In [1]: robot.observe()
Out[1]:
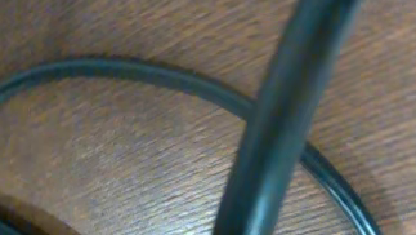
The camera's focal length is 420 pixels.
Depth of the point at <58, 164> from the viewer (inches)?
~5.4 inches
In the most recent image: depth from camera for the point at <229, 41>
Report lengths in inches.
~4.2 inches
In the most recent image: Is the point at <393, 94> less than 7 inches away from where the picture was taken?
Yes
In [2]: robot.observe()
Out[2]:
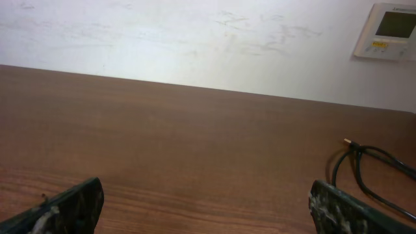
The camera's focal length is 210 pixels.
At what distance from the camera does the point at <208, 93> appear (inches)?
~23.5 inches
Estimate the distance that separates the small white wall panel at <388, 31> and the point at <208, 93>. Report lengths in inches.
~18.5 inches
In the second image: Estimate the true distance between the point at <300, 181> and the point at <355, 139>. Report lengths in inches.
~8.6 inches
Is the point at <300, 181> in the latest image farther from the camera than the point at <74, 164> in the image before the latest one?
Yes
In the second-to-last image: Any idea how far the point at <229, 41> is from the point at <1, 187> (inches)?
~4.1 inches
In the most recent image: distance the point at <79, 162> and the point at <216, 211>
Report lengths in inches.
~8.8 inches
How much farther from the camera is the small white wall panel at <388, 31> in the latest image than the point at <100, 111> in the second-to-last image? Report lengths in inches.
15.0 inches
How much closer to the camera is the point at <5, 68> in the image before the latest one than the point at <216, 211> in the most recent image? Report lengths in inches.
5.6 inches
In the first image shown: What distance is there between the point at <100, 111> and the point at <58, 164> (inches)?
~1.1 inches
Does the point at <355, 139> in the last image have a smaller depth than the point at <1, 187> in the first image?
No
